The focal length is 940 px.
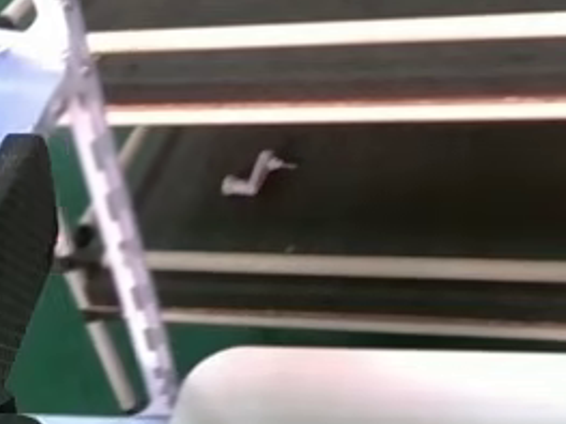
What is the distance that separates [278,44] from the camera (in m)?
1.170

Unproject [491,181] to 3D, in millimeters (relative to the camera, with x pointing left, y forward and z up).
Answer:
(-356, 1598, 54)

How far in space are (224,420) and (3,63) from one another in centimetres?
34.5

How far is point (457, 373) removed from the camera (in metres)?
0.807

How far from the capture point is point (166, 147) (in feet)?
5.666

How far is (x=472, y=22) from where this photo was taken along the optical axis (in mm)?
1112

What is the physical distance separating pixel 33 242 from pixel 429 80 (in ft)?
3.483

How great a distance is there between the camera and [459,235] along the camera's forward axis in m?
1.500

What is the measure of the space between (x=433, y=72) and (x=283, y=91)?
0.199m

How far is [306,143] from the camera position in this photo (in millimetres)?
1713

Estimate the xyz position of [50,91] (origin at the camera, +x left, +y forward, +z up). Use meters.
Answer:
(0.156, 0.628, 0.082)

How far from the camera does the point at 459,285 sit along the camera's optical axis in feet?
4.707

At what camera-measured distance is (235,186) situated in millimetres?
1635

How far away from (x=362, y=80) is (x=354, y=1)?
0.419 feet

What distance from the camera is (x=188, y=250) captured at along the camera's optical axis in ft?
4.972

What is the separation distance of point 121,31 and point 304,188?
481mm

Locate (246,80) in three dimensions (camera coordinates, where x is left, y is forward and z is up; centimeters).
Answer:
(4.8, 122.9, 17.5)
